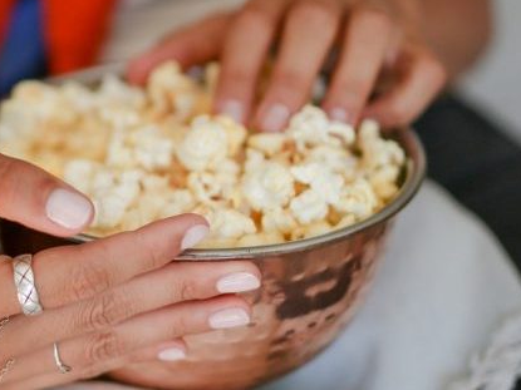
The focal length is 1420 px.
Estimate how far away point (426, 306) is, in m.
0.596
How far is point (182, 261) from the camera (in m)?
0.483
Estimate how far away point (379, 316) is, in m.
0.593
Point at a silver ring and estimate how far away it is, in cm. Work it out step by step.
Pixel: (25, 285)
Opposite edges: (19, 255), (32, 315)
Size in pixels = sqrt((32 - 19)^2 + (315 - 255)^2) = 61 px
Physical size ≈ 2.1 cm
Distance from the camera = focal length * physical size / size in pixels = 1420 * 2.1 / 61 = 48.9 cm
